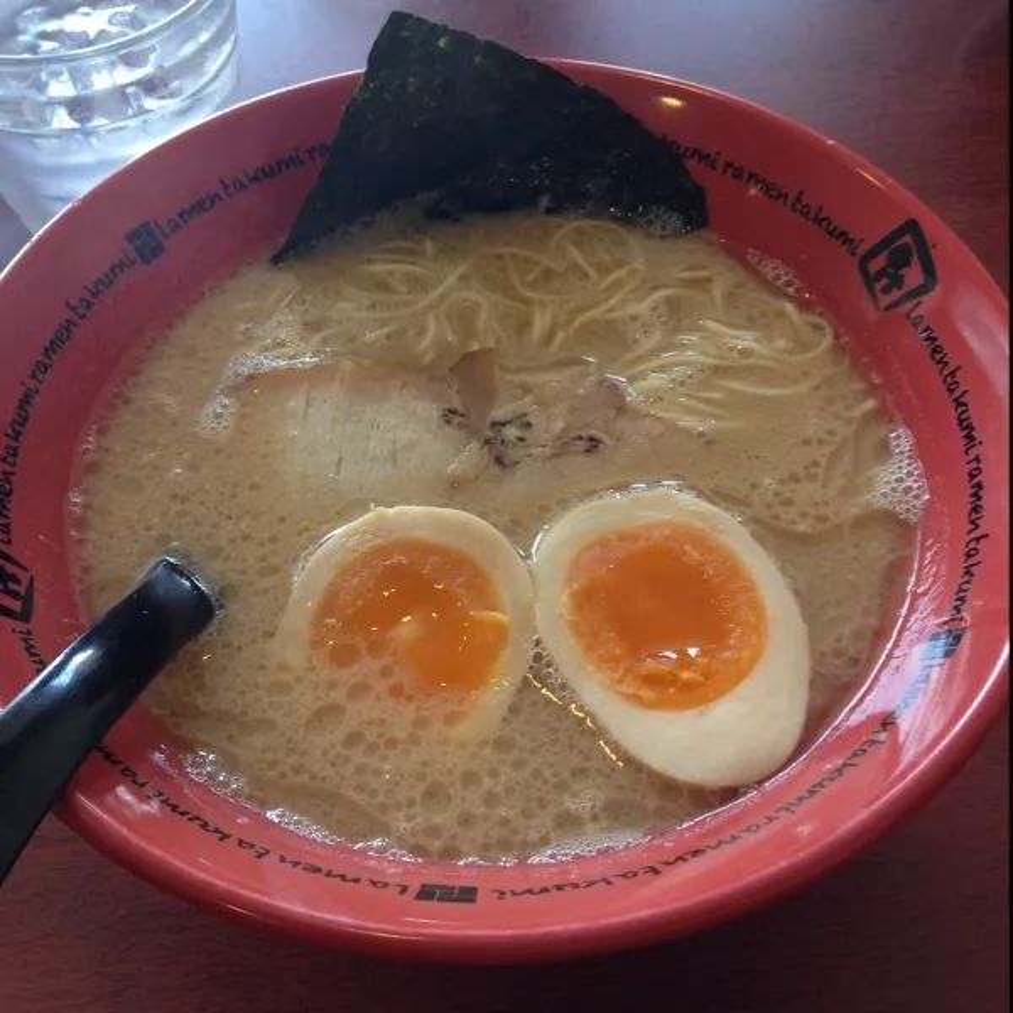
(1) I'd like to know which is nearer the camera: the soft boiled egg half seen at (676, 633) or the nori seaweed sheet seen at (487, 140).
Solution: the soft boiled egg half
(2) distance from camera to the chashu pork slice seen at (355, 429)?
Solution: roughly 32.1 centimeters
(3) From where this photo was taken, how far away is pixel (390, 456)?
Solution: roughly 31.7 centimeters
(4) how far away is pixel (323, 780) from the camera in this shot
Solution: roughly 27.8 centimeters
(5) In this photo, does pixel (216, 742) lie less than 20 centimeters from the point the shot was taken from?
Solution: no
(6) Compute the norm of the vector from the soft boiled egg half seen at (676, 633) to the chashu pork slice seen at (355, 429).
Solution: roughly 8.0 centimeters
